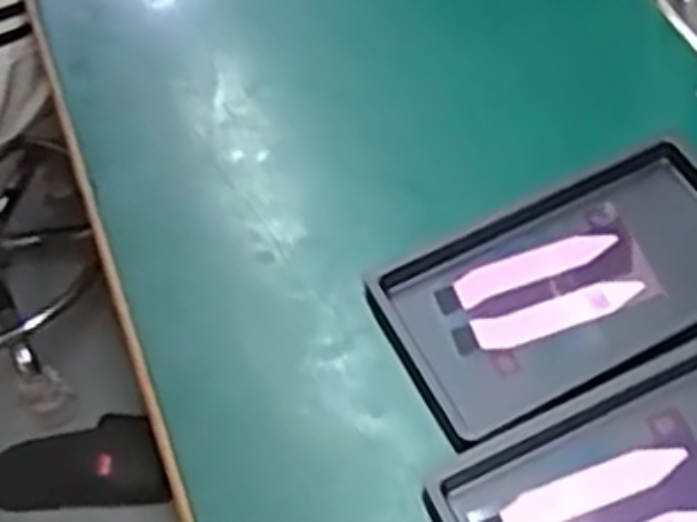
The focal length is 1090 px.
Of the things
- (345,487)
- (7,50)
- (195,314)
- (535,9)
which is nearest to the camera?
(345,487)

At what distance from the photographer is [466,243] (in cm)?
46.2

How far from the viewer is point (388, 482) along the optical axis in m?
0.41

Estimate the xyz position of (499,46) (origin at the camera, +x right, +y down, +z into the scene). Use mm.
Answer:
(83, -118, 591)

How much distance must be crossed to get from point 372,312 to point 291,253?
4.9cm

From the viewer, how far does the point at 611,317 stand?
43.8 centimetres

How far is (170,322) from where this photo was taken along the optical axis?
1.549ft

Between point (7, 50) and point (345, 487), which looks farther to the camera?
point (7, 50)

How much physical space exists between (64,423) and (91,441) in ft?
0.12

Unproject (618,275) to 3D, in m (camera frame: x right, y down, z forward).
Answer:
(0.113, 0.006, 0.449)

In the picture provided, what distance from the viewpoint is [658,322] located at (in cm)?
42.3

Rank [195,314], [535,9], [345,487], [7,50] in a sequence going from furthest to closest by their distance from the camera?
1. [7,50]
2. [535,9]
3. [195,314]
4. [345,487]

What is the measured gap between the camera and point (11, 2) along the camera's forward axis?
2.933 feet

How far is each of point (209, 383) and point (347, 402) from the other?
0.193 ft

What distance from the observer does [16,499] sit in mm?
1229

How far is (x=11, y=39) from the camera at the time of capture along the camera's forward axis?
91.0 cm

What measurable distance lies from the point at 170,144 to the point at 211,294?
0.09 meters

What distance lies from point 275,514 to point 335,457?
0.03 meters

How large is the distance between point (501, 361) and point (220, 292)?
124 millimetres

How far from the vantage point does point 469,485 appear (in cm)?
40.6

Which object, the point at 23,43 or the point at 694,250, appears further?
the point at 23,43

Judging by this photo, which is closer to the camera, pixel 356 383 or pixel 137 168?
pixel 356 383

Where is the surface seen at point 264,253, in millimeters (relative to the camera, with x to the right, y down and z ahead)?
(-36, -3, 482)
